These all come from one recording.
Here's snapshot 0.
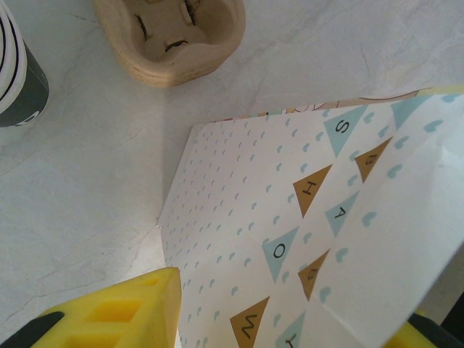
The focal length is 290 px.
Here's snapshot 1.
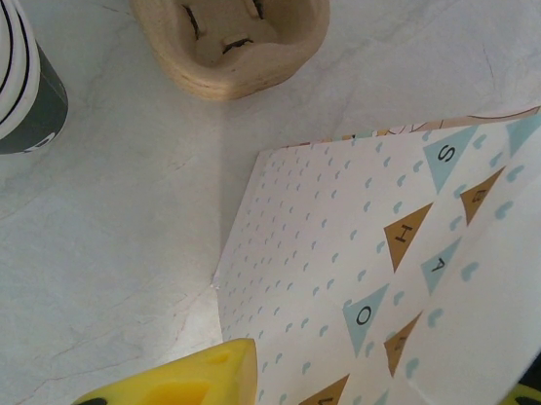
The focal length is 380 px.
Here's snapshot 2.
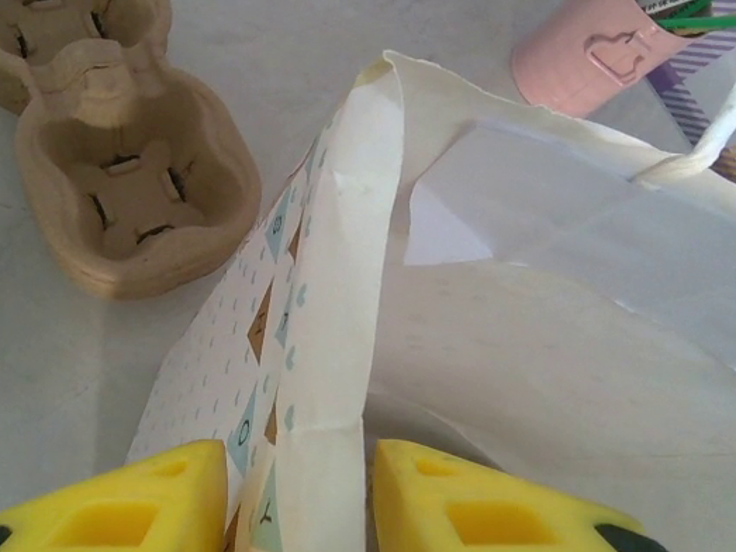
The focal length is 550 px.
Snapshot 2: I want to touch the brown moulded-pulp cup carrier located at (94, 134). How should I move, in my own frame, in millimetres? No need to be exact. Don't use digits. one hundred three millimetres left / seven millimetres up / two hundred twelve millimetres forward
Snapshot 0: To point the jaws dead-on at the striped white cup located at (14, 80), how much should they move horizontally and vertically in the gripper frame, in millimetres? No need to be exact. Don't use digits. one hundred sixteen millimetres left / fifty-one millimetres up
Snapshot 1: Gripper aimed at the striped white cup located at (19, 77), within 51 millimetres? no
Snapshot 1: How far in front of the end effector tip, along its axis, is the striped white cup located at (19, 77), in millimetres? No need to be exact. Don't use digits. ninety millimetres
